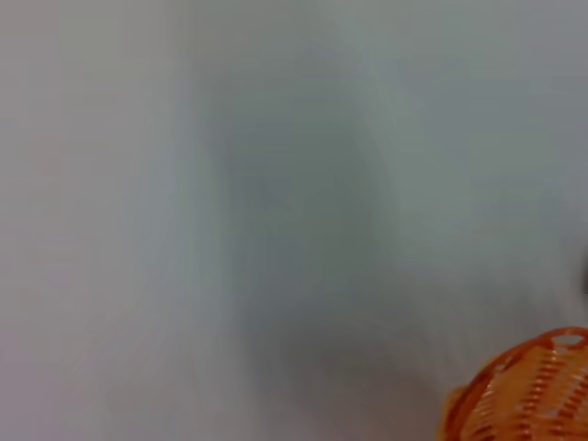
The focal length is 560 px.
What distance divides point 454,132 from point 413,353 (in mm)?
147

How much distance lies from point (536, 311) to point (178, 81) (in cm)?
25.4

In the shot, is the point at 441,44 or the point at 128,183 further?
the point at 441,44

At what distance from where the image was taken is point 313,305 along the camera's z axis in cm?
30.1

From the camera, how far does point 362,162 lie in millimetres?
327

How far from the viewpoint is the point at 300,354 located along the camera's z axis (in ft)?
0.96

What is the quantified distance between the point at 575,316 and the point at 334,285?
0.550 ft

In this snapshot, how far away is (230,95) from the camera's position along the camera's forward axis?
0.32m

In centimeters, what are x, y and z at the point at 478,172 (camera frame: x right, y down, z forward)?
(12.3, -3.3, 36.4)

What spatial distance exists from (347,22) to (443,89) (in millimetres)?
78

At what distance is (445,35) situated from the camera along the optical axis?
15.58 inches

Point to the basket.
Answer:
(528, 390)

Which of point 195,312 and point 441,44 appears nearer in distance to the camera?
point 195,312

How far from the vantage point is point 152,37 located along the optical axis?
1.027 feet

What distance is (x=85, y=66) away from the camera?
30.5cm

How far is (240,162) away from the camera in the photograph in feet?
1.00

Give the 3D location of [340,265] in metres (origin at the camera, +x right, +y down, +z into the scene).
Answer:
(0.029, 0.024, 0.311)
